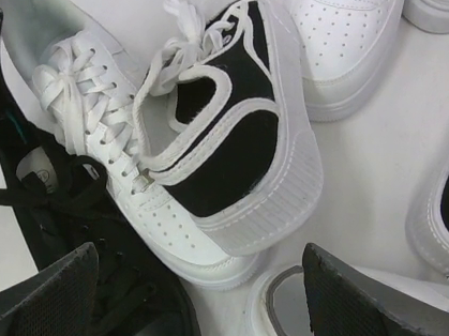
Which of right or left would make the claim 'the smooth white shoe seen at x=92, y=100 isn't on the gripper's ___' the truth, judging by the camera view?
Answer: Right
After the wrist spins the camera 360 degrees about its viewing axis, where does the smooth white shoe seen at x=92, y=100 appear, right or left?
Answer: Left
